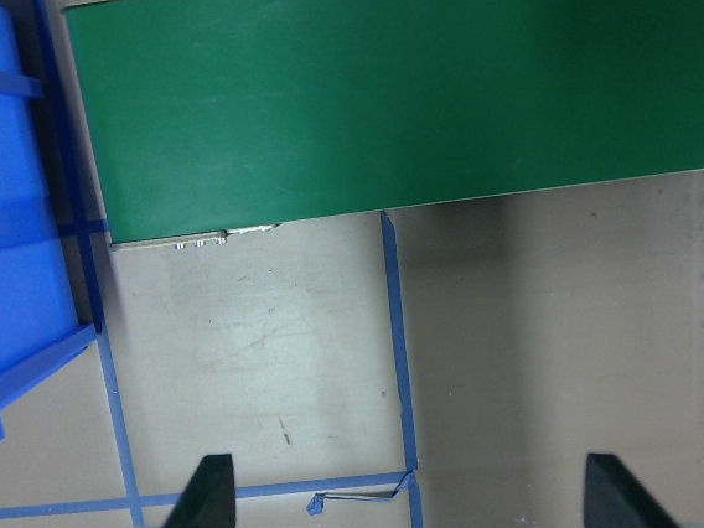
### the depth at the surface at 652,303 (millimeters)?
450

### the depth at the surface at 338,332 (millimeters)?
464

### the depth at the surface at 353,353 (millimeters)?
467

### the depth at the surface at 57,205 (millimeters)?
453

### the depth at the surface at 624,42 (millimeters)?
356

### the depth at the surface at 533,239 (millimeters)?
445

